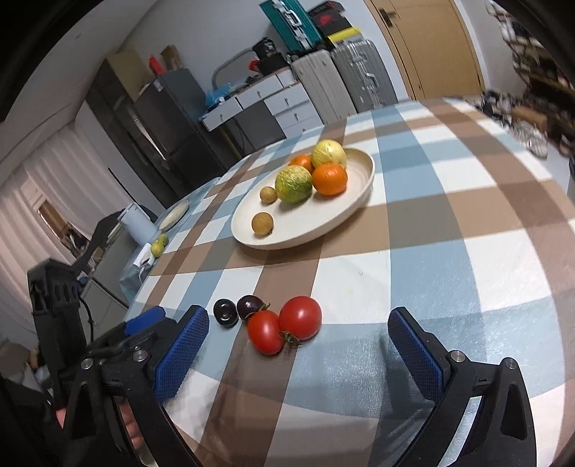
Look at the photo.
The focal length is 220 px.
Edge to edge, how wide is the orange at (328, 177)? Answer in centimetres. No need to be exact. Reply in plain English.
Measured across, the orange at (328, 177) comes to 4cm.
